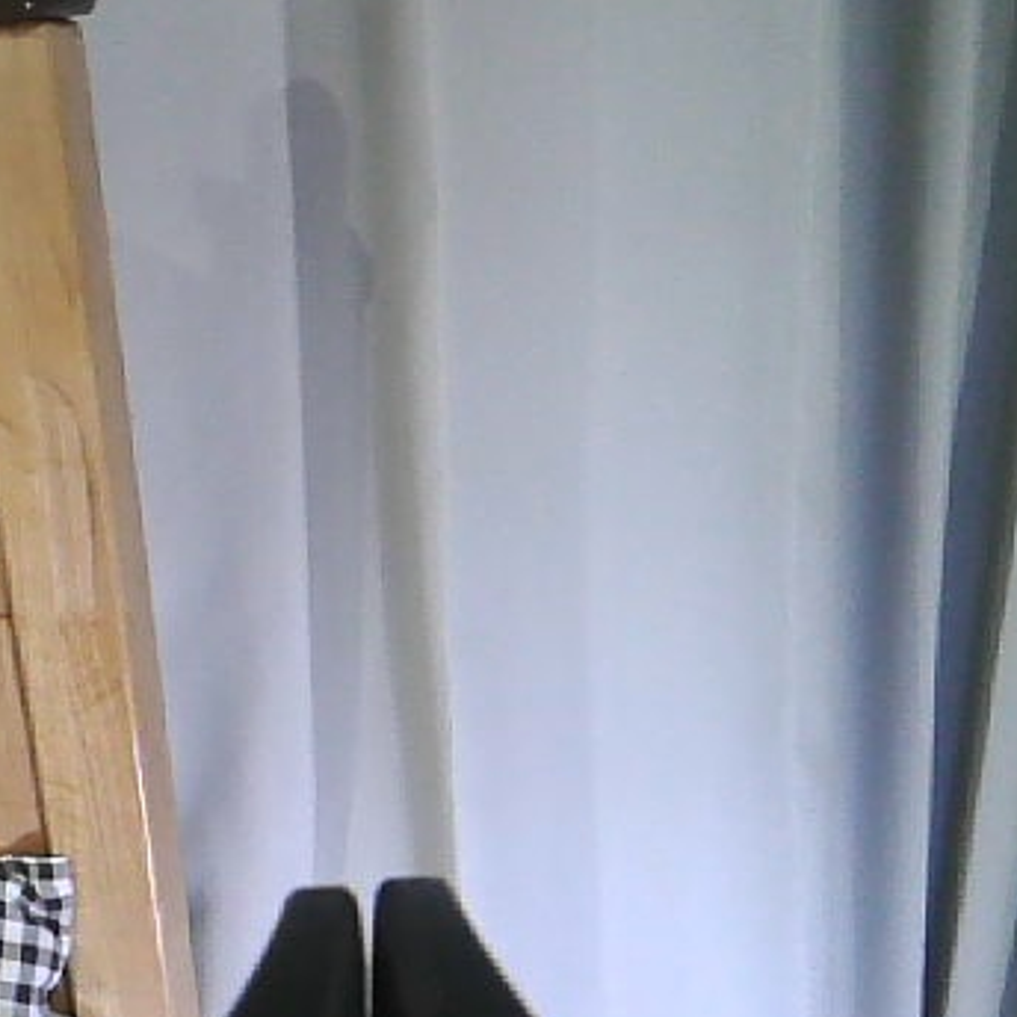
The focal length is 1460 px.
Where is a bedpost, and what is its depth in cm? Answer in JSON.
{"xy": [81, 566], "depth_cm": 75.8}
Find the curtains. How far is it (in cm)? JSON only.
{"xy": [687, 566], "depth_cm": 85.1}
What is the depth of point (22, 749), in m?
0.81
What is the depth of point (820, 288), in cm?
79.6
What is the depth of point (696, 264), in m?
0.81
